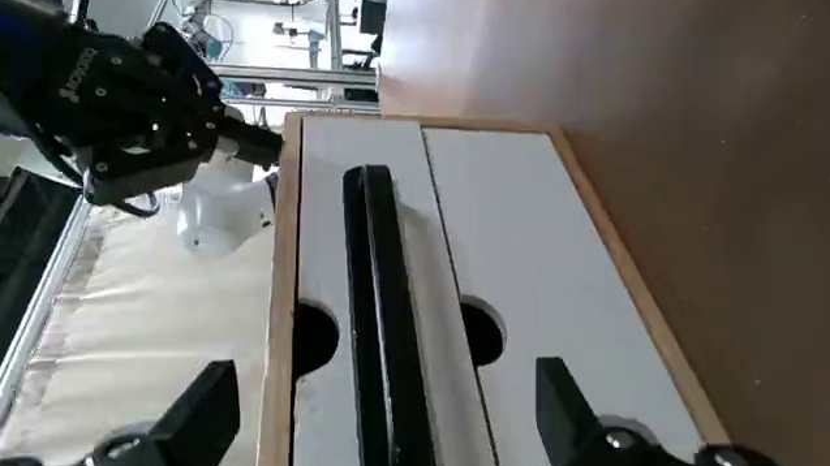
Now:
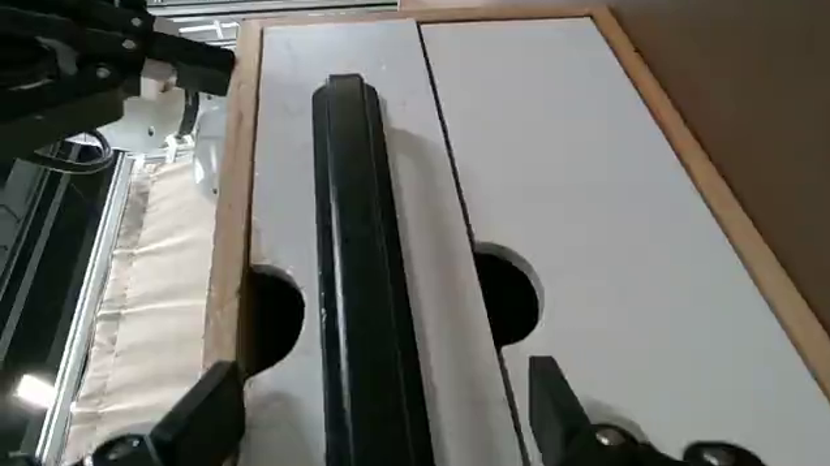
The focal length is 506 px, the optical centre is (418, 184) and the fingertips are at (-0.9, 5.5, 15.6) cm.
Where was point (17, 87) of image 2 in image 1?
[131, 150]
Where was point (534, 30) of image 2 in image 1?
[507, 140]
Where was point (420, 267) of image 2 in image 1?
[421, 307]
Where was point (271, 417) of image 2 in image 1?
[318, 403]
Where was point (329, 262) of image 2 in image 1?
[363, 298]
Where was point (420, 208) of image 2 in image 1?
[421, 265]
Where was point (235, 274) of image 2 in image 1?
[290, 301]
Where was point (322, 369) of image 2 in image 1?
[353, 372]
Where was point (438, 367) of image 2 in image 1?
[432, 377]
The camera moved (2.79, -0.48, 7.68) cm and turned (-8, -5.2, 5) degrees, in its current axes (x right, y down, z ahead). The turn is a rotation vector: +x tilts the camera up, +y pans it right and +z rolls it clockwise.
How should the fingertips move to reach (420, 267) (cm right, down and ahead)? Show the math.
In image 1: (421, 307)
Lens distortion: small
With the camera's turn undone = (421, 307) rotated by (8, 5.2, -5) degrees = (474, 232)
Disparity in x = 474 - 420 = 54 px
Pixels from centre = 474 - 418 = 56 px
Depth = (focal length * move right - pixels from centre * move ahead) / disparity = (506 * 2.79 - 56 * 7.68) / 54 = (1411.74 - 430.08) / 54 = 981.66 / 54 = 18.2 cm
Right of the camera = (x - centre x) * depth / focal length = (420 - 418) * 18.2 / 506 = 0.1 cm
Down from the camera = (y - centre y) * depth / focal length = (267 - 184) * 18.2 / 506 = 3.0 cm
From the fingertips = (right, down, depth) - fingertips = (0.1, 3.0, 18.2) - (-0.9, 5.5, 15.6) = (1.0, -2.5, 2.6) cm
Between the fingers? no
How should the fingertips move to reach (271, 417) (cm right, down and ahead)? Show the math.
In image 1: (318, 403)
Lens distortion: small
With the camera's turn undone = (318, 403) rotated by (8, 5.2, -5) degrees = (384, 327)
Disparity in x = 384 - 271 = 113 px
Pixels from centre = 384 - 418 = -34 px
Depth = (focal length * move right - pixels from centre * move ahead) / disparity = (506 * 2.79 - (-34) * 7.68) / 113 = (1411.74 - (-261.12)) / 113 = 1672.86 / 113 = 14.8 cm
Right of the camera = (x - centre x) * depth / focal length = (271 - 418) * 14.8 / 506 = -4.3 cm
Down from the camera = (y - centre y) * depth / focal length = (417 - 184) * 14.8 / 506 = 6.8 cm
From the fingertips = (right, down, depth) - fingertips = (-4.3, 6.8, 14.8) - (-0.9, 5.5, 15.6) = (-3.4, 1.3, -0.8) cm
Between the fingers? maybe
